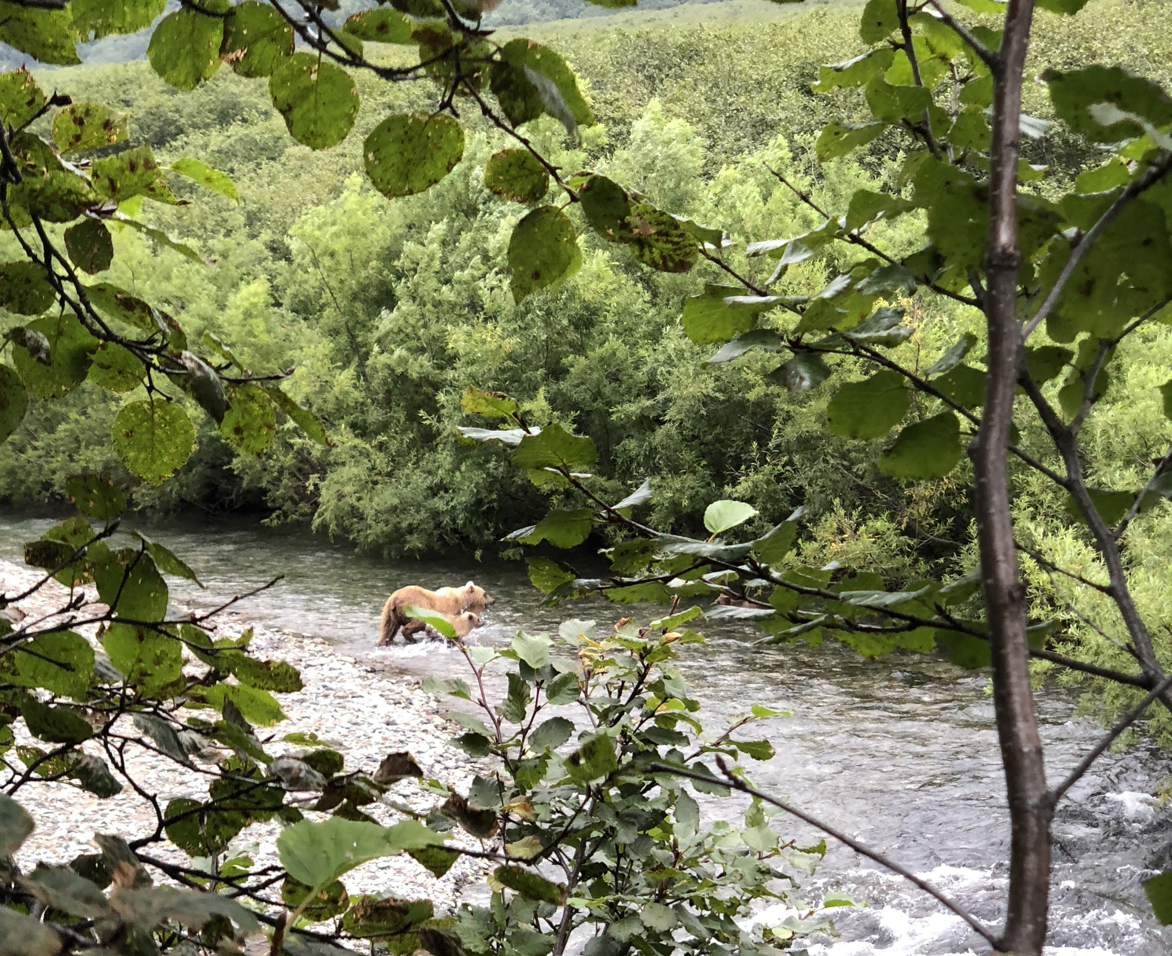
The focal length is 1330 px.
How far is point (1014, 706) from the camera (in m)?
0.61
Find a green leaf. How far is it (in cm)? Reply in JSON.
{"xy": [345, 846], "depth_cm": 56.8}
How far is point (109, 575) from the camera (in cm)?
88.7
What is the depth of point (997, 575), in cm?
62.6
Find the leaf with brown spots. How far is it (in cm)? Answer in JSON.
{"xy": [88, 127], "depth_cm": 97.7}
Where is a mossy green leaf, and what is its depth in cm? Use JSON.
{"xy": [411, 153], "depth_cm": 81.0}
